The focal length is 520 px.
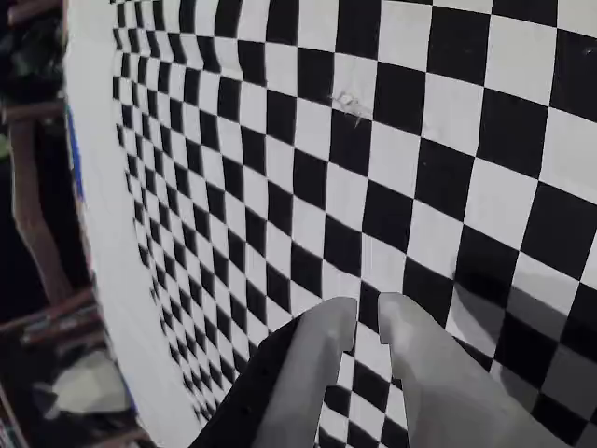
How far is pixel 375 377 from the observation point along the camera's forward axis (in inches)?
7.91

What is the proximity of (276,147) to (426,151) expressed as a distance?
0.257 feet

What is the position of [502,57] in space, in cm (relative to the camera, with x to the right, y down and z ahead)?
(4.3, -4.2, 12.0)

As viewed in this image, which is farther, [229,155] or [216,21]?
[229,155]

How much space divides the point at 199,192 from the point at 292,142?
0.339 ft

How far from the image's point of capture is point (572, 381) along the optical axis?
0.127m

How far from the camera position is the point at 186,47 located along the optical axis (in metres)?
0.247

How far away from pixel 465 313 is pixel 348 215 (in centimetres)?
5.6

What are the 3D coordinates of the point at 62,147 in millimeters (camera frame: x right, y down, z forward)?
(-509, -135, 817)

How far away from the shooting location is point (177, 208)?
31.4 centimetres

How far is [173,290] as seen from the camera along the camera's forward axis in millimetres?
366

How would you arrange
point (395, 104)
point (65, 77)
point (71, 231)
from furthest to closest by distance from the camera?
point (71, 231) → point (65, 77) → point (395, 104)

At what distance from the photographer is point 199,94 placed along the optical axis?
0.813 ft

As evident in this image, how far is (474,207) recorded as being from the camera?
14.2cm

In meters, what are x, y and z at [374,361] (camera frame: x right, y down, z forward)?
(0.016, 0.057, 0.198)

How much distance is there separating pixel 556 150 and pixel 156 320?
0.401m

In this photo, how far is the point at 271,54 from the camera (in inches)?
7.58

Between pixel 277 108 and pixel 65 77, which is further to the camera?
pixel 65 77

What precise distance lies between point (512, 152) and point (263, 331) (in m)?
0.176

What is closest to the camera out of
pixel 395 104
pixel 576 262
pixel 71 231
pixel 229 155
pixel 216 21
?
pixel 576 262

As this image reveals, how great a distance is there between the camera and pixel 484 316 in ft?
0.488

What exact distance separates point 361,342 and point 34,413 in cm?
149.2

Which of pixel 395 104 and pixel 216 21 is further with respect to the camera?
pixel 216 21
